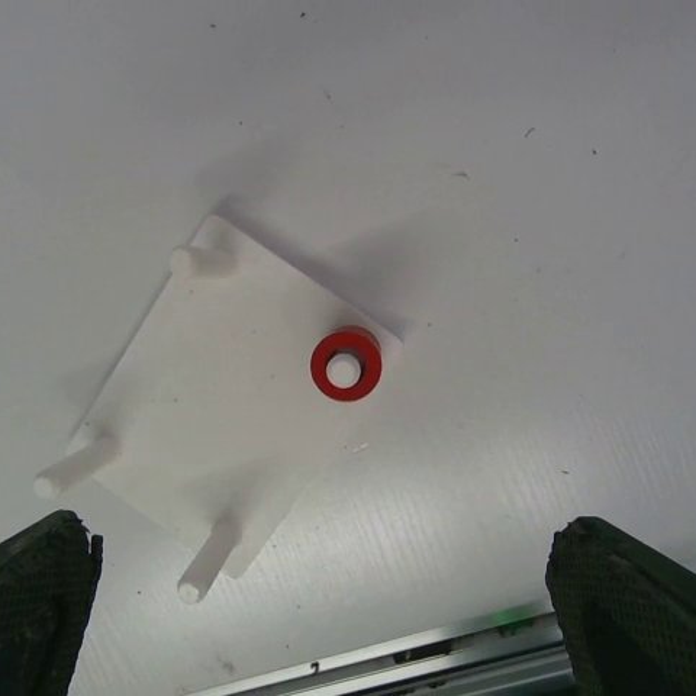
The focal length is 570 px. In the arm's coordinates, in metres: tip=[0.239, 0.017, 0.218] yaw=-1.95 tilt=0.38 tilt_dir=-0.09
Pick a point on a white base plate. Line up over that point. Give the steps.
White base plate: pixel (216, 412)
Spot straight below the gripper: (355, 398)
Error right in the picture ≈ -0.076 m
Error up in the picture ≈ -0.018 m
Picture right, in the arm's axes = (cos(yaw), sin(yaw)) = (cos(-1.95), sin(-1.95)) = (-0.370, -0.929)
Picture up, in the arm's axes = (-sin(yaw), cos(yaw)) = (0.929, -0.370)
Move = error right * picture right + error up * picture up = -0.076 * (-0.370, -0.929) + (-0.018) * (0.929, -0.370) = (0.011, 0.077) m
Goal = tip + move = (0.239, 0.017) + (0.011, 0.077) = (0.250, 0.094) m
Length of the move = sqrt(0.011^2 + 0.077^2) = 0.078 m
Lined up before the move (within 0.02 m)? 0.078 >= 0.02, so no
